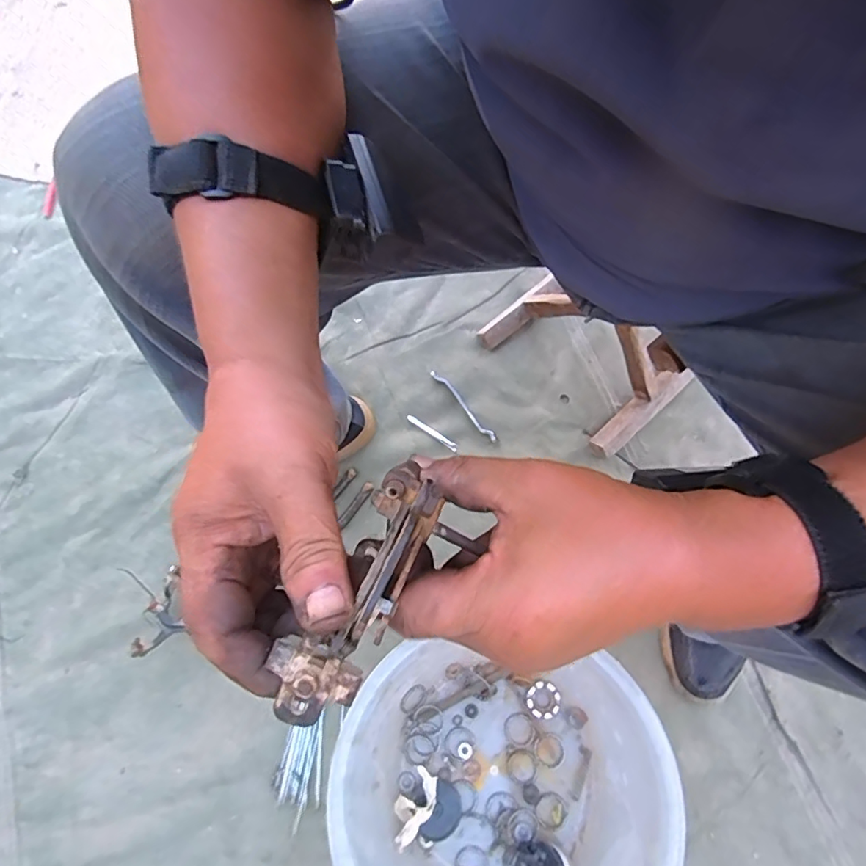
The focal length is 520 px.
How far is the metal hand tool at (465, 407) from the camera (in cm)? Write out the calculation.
Edges: (431, 370), (496, 442)
True size parallel to the image plane ≈ 14.2 cm
Size in the image = √((496 - 431)² + (442 - 370)²) = 97 px
Depth = focal length · true size / size in the image = 520 · 14.2 / 97 = 76.1 cm
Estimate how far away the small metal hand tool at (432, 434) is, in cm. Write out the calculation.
Edges: (407, 415), (457, 450)
True size parallel to the image plane ≈ 8.7 cm
Size in the image = √((457 - 407)² + (450 - 415)²) = 61 px
Depth = focal length · true size / size in the image = 520 · 8.7 / 61 = 74.2 cm
